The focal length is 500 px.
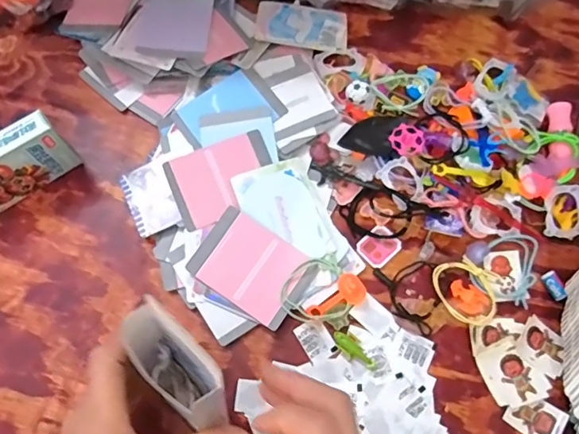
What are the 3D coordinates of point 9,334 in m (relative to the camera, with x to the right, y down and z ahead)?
(-0.222, 0.093, 0.395)

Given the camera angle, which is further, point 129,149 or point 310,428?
point 129,149

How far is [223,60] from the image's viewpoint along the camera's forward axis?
457mm

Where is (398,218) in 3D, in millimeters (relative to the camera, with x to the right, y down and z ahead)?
(91, 1, 414)

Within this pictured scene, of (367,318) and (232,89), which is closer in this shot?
(367,318)

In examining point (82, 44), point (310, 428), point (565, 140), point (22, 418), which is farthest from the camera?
point (82, 44)

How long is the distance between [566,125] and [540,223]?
94 millimetres

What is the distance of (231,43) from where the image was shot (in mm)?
460

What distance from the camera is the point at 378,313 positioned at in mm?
396

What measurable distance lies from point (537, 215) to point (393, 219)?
124 mm

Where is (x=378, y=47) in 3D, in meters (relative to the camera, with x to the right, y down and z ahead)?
(0.088, -0.168, 0.491)

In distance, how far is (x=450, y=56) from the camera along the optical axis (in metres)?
0.485

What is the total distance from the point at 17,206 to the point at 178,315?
0.174 metres

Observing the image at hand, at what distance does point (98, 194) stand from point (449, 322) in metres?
0.317

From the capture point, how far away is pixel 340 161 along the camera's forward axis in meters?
0.437

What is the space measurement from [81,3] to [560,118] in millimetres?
479

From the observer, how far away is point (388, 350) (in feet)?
1.268

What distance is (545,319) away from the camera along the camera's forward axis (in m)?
0.395

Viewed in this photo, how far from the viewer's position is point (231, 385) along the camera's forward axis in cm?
38.6

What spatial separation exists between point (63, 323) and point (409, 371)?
0.276 meters

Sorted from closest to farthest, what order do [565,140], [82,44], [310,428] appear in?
[310,428]
[565,140]
[82,44]

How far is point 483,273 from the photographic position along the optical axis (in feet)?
1.334
